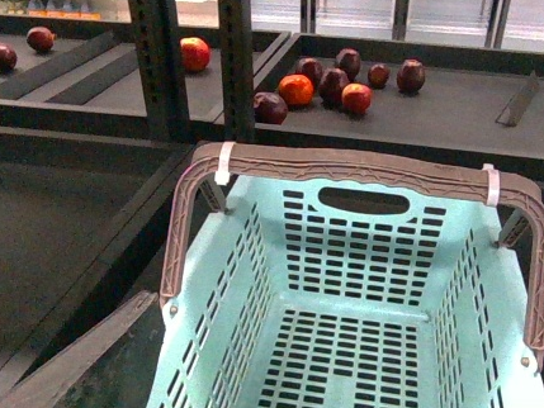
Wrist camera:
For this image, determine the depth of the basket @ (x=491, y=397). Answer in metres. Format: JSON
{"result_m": 0.386}
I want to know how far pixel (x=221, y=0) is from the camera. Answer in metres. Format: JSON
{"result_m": 0.801}
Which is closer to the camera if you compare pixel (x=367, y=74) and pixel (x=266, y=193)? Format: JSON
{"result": "pixel (x=266, y=193)"}
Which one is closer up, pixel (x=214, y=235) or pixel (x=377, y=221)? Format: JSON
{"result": "pixel (x=214, y=235)"}
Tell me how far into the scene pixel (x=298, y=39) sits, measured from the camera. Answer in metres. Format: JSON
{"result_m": 1.606}
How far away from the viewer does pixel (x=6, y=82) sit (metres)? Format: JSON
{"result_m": 1.357}
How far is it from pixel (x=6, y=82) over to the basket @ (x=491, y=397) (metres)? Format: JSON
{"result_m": 1.373}
